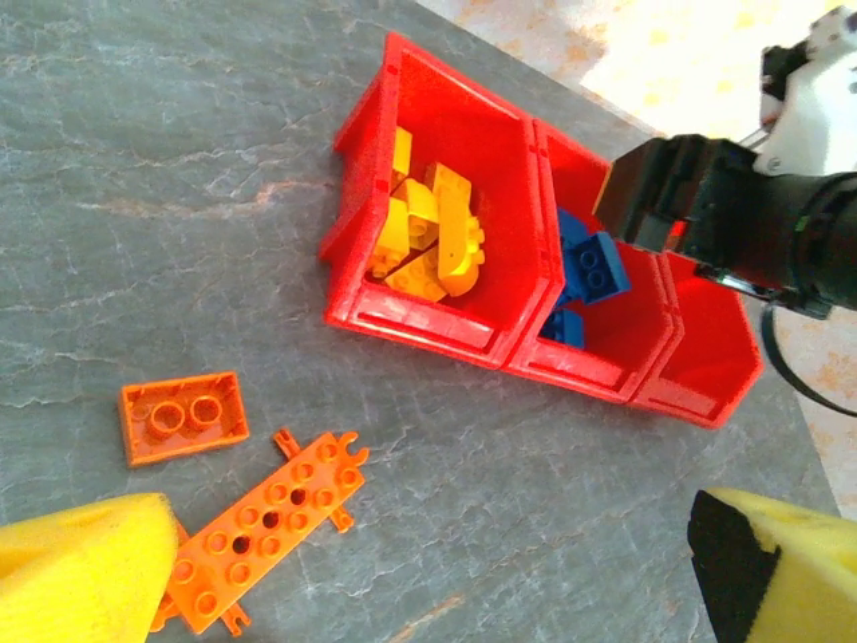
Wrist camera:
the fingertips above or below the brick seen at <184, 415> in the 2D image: below
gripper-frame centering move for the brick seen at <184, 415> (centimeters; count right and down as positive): [-10.7, 6.4]
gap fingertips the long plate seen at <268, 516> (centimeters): 17.0
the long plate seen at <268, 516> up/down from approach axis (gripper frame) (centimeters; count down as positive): 11.1
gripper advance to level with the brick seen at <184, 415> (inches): 4.6
